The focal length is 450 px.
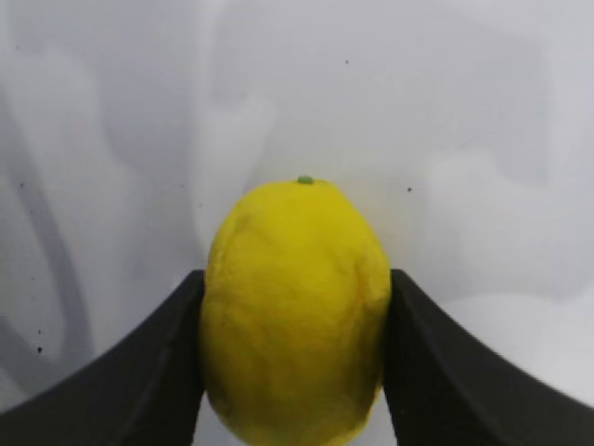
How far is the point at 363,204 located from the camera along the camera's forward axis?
0.132m

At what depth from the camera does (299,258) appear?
0.314 ft

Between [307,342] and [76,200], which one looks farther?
[76,200]

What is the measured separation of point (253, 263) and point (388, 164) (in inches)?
2.09

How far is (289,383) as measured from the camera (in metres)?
0.094

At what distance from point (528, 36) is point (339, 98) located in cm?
5.0

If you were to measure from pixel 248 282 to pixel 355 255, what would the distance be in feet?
0.078

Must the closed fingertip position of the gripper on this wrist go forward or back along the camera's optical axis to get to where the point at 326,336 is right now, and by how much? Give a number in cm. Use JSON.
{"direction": "back", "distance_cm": 2.8}

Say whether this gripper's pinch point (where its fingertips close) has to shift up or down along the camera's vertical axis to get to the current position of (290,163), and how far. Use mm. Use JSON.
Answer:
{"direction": "up", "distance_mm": 38}

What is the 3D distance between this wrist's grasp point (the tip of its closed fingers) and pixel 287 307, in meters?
0.028

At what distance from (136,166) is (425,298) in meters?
0.104

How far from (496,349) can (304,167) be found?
0.074 metres

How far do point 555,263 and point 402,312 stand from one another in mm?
50

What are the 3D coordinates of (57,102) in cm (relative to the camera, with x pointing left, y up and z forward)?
(8.5, 3.6, 16.1)

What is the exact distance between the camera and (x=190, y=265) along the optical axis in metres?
0.152

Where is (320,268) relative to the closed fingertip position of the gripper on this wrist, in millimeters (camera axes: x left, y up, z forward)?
(-6, 12, -26)

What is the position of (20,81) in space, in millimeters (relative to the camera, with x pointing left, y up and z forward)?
(99, 44, 164)

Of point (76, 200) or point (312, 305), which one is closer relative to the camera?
point (312, 305)

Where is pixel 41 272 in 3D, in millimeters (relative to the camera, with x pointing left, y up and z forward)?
(95, -25, 169)

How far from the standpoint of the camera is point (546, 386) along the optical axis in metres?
0.071

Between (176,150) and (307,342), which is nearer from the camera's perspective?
(307,342)

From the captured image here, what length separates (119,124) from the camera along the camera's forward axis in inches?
6.07

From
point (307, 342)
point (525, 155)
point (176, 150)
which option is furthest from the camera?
point (176, 150)

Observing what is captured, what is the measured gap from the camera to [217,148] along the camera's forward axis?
0.144m

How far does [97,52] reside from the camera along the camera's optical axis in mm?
154

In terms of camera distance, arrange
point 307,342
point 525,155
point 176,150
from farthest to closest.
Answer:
point 176,150, point 525,155, point 307,342

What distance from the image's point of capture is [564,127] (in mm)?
115
